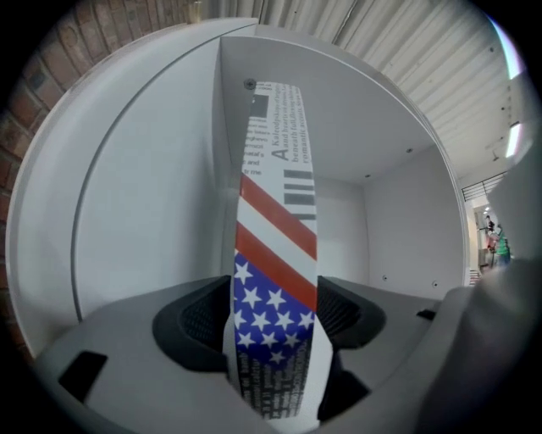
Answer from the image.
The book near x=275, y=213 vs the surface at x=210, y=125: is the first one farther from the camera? no
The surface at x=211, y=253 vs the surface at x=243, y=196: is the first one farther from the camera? yes
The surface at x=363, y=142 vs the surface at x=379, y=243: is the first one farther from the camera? no
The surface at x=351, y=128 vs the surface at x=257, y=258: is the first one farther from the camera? yes
